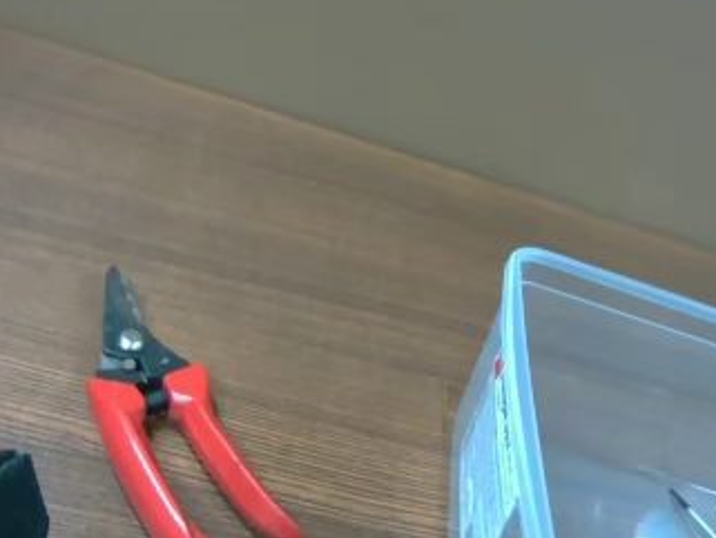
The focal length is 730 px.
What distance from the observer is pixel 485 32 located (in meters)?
0.571

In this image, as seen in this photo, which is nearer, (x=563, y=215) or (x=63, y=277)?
(x=63, y=277)

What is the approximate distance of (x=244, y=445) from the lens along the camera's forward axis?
320mm

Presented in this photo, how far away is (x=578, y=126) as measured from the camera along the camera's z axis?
1.995 ft

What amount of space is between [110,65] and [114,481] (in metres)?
0.411

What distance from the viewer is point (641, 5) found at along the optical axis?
54.8 cm

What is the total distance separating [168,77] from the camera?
2.009 ft

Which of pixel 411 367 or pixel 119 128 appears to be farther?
pixel 119 128

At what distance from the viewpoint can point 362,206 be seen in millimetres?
530

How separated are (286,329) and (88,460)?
128 millimetres

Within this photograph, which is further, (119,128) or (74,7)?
(74,7)

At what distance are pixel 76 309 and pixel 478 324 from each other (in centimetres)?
23.0

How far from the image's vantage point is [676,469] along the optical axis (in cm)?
37.3

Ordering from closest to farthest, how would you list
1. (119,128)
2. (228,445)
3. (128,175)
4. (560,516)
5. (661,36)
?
(228,445) < (560,516) < (128,175) < (119,128) < (661,36)

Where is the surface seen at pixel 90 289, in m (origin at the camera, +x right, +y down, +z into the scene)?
(-0.135, 0.010, 0.372)

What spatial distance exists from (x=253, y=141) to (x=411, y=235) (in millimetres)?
148

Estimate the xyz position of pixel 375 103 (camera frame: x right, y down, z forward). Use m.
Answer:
(0.015, -0.141, 0.613)

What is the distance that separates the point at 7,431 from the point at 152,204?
0.192 metres

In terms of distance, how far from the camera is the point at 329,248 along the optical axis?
0.468m

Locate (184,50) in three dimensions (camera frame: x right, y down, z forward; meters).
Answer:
(-0.145, -0.183, 0.601)

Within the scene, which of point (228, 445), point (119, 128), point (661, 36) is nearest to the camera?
point (228, 445)

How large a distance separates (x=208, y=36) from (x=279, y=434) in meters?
0.383

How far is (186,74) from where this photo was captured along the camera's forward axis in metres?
0.613
